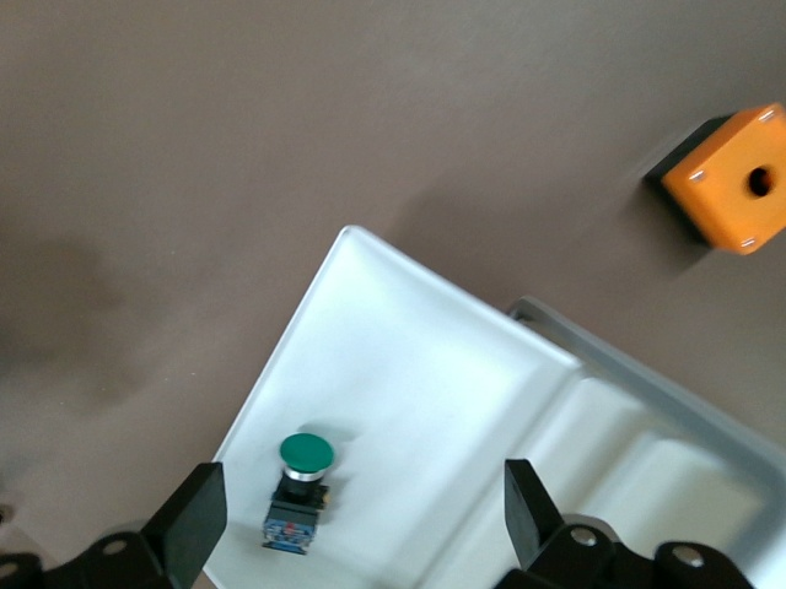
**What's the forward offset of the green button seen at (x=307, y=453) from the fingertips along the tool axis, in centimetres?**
about 14.9 cm

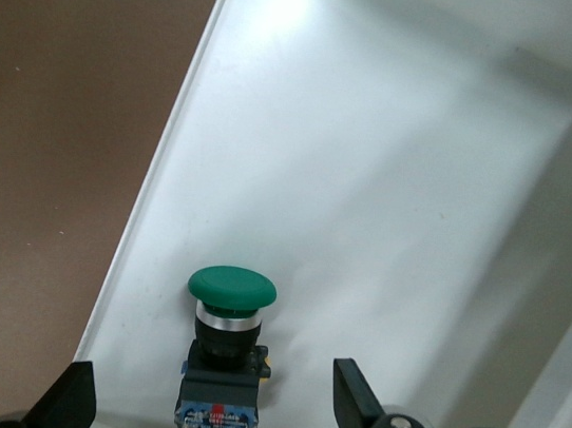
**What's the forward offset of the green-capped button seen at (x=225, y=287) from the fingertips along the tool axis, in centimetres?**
about 0.8 cm

